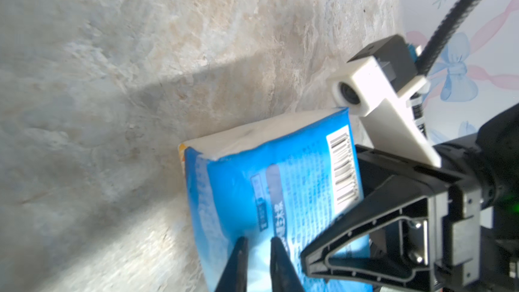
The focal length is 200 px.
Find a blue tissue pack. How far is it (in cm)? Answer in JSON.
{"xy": [272, 174], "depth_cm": 9.2}
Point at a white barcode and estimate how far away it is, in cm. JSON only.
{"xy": [344, 177], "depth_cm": 11.5}
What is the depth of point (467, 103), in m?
0.459
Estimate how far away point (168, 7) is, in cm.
12.3
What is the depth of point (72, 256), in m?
0.097
